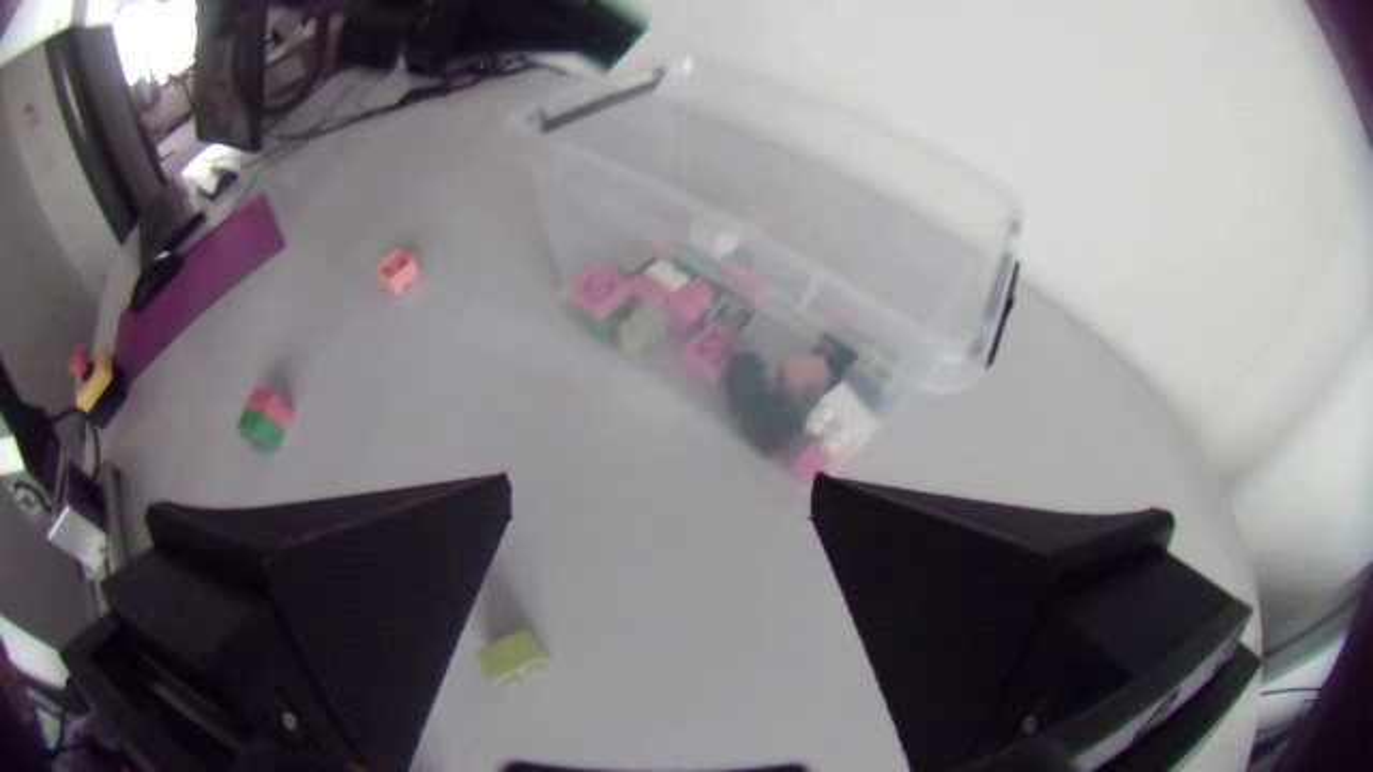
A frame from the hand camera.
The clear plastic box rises 0.180 meters from the table.
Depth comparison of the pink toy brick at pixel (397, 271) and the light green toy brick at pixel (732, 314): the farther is the pink toy brick.
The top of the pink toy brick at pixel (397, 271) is 0.021 meters above the table.
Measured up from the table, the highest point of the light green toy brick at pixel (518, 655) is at 0.031 meters.
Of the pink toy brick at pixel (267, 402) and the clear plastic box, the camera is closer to the clear plastic box.
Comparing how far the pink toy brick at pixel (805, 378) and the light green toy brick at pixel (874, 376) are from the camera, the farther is the pink toy brick.
